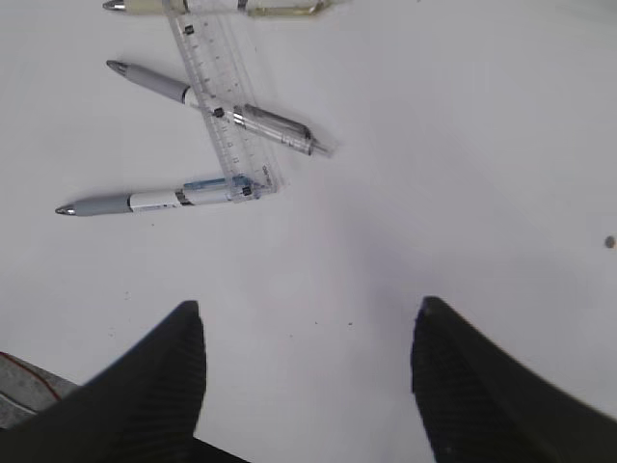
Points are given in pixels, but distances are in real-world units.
the spot at (522,322) → the spot at (437,49) length:
6.7 in
sensor-to-spot at (522,322) distance:
11.4 in
the spot at (437,49) z distance from camera:
10.7 in
the spot at (284,427) camera distance:
12.9 in
depth to the spot at (222,152):
11.6 in
